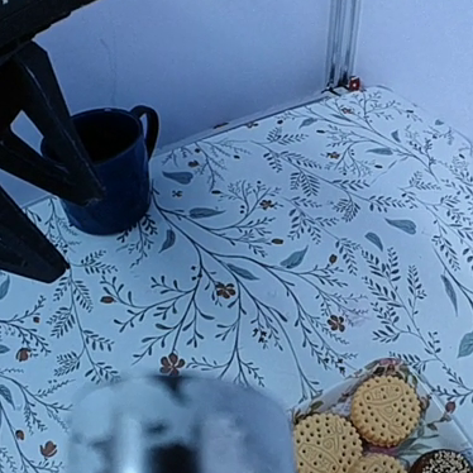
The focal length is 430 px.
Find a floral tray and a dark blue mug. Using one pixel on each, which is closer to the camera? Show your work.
Floral tray: at (439, 430), depth ≈ 23.3 cm
Dark blue mug: at (128, 158), depth ≈ 33.1 cm
Comparison: 23.3 < 33.1
Closer: floral tray
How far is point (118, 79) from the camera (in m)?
0.45
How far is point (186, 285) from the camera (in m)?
0.34
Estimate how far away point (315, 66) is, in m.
0.56
